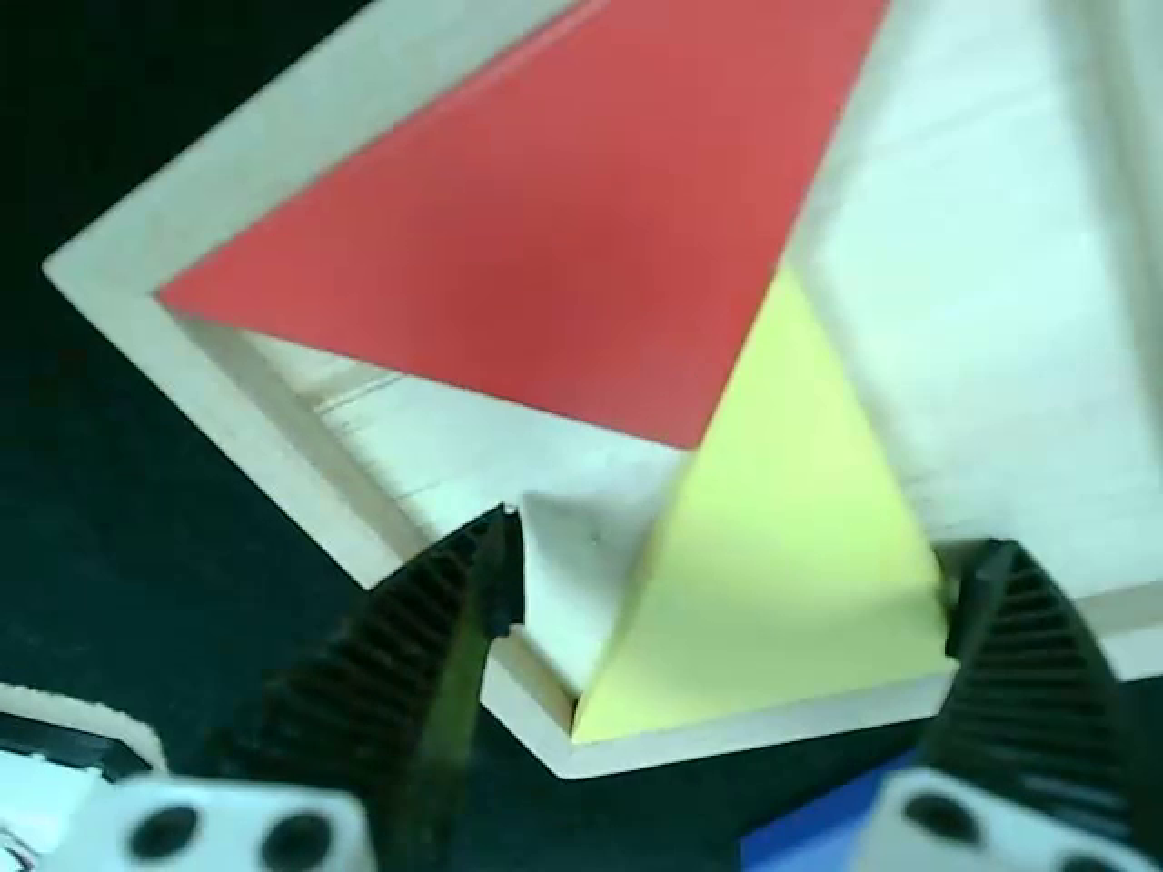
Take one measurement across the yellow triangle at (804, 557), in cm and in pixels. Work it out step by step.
Physical span ~ 4.9 cm
Endpoints: (670, 499), (943, 618)
Span in the image = sqrt((943 - 670)**2 + (618 - 499)**2) = 298 px
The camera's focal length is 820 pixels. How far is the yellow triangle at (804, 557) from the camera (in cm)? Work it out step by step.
Distance from the camera = focal length * physical span / span in the image = 820 * 4.9 / 298 = 13.5 cm
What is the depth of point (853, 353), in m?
0.113
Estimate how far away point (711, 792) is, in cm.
17.8
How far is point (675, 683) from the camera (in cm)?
15.3
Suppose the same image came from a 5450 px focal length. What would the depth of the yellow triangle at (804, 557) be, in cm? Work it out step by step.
Distance from the camera = focal length * physical span / span in the image = 5450 * 4.9 / 298 = 89.6 cm
